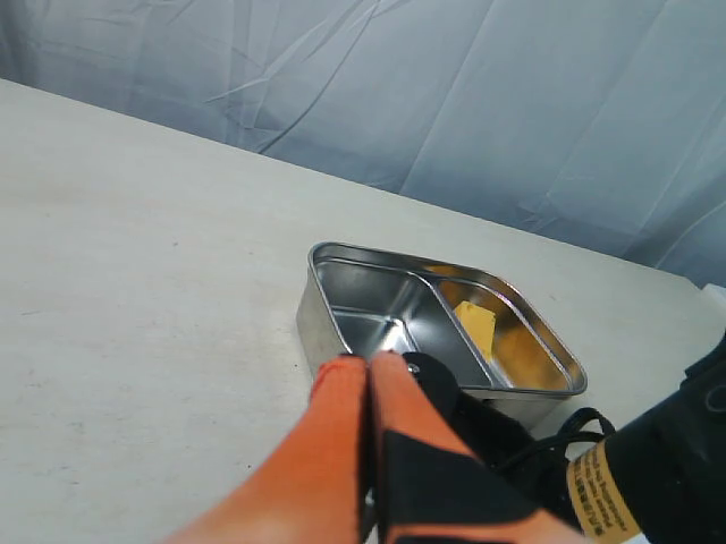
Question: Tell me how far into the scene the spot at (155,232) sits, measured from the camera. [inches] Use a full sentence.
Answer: Relative to the camera, the spot at (155,232) sits at a depth of 18.6 in.

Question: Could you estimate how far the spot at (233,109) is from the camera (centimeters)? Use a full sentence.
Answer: The estimated depth of the spot at (233,109) from the camera is 74.6 cm.

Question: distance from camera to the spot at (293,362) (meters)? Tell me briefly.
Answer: The spot at (293,362) sits 0.414 m from the camera.

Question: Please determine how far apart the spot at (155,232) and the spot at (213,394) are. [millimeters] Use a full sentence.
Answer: The segment joining the spot at (155,232) and the spot at (213,394) has a length of 176 mm.

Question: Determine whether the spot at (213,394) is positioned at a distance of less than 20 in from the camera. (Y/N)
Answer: Y.

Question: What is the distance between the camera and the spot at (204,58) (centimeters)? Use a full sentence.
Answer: The camera sees the spot at (204,58) at a depth of 70.4 cm.

